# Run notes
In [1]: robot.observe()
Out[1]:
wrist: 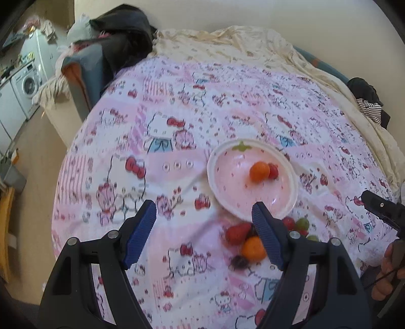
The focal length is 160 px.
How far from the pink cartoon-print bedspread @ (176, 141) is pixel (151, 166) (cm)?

7.5

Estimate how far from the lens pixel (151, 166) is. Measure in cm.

27.9

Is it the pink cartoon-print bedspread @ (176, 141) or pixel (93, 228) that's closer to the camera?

pixel (93, 228)

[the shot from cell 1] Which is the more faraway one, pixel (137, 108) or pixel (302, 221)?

pixel (137, 108)

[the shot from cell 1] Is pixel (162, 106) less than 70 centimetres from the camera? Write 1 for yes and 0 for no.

1

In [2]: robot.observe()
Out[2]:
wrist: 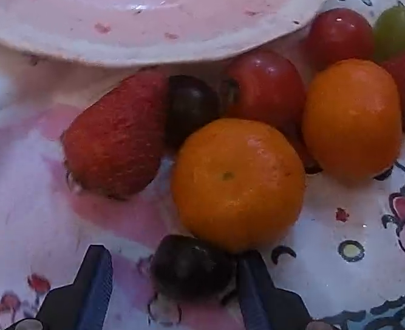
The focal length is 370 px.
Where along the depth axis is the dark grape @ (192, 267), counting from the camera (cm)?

10.7

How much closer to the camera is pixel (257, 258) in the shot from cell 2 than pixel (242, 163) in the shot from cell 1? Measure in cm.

22.8

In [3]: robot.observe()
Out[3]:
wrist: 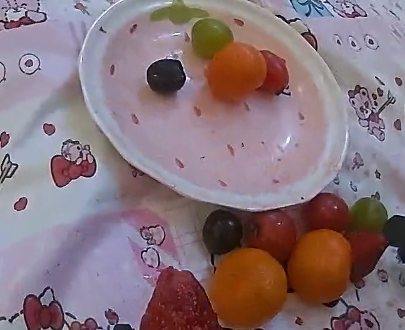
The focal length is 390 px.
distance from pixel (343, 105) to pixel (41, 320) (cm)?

26.0

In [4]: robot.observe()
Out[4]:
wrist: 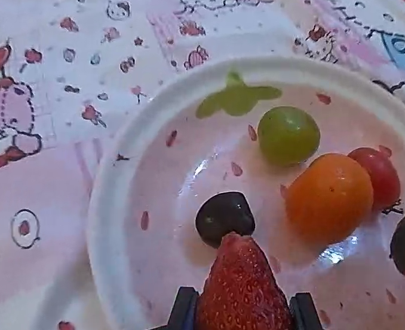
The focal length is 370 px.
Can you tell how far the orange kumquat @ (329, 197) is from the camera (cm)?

15.1

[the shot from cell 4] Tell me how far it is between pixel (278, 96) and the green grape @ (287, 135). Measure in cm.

3.6

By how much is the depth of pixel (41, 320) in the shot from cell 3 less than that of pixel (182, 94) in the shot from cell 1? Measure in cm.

28.4

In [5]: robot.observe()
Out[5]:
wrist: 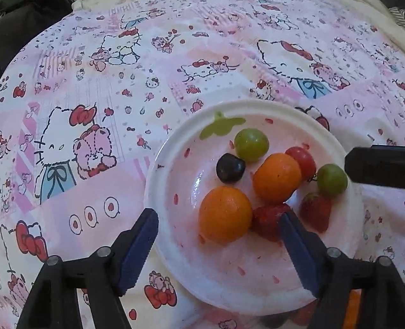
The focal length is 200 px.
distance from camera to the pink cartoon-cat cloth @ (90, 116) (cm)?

19.4

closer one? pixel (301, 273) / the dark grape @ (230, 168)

pixel (301, 273)

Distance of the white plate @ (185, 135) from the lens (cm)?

17.9

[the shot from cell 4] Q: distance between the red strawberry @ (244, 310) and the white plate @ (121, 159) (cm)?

9.7

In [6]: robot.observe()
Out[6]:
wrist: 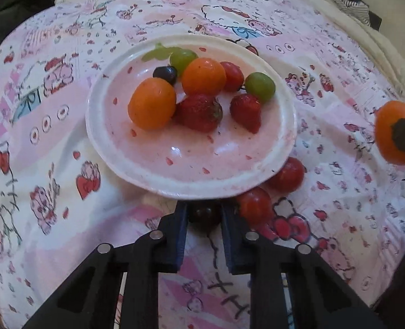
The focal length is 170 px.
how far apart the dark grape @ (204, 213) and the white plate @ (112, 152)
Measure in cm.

7.7

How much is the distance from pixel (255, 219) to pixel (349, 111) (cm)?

22.8

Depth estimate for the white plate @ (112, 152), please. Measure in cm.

11.1

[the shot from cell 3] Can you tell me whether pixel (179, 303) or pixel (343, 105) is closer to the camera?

pixel (179, 303)

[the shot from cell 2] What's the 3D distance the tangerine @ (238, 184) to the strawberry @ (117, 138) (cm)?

3.8

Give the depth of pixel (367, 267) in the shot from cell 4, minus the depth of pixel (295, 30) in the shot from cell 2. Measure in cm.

4.1

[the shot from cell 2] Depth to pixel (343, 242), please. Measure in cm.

12.5

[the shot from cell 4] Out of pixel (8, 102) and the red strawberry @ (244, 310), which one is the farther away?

pixel (8, 102)

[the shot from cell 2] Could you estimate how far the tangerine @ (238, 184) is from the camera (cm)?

10.8

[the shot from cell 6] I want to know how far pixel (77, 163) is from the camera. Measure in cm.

11.7

